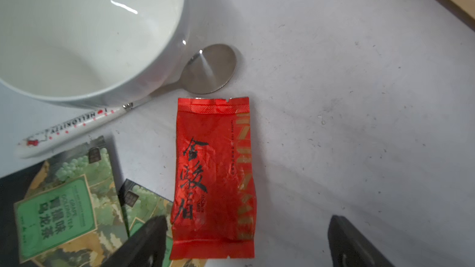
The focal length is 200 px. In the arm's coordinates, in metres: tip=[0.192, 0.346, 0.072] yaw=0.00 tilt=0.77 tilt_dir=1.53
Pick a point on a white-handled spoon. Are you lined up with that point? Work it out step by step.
White-handled spoon: at (203, 67)
Spot straight below the gripper: (246, 214)
Error right in the picture ≈ -0.037 m
Error up in the picture ≈ 0.103 m
Picture right, in the arm's axes = (cos(yaw), sin(yaw)) = (cos(0.00), sin(0.00)) = (1.000, 0.000)
Picture up, in the arm's axes = (-sin(yaw), cos(yaw)) = (0.000, 1.000)
Move = error right × picture right + error up × picture up = -0.037 × (1.000, 0.000) + 0.103 × (0.000, 1.000) = (-0.037, 0.103) m
Goal = tip + move = (0.192, 0.346) + (-0.037, 0.103) = (0.155, 0.449) m
Length of the move = √((-0.037)² + 0.103²) = 0.109 m
Lined up (within 0.02 m)? 0.109 ≥ 0.02, so no
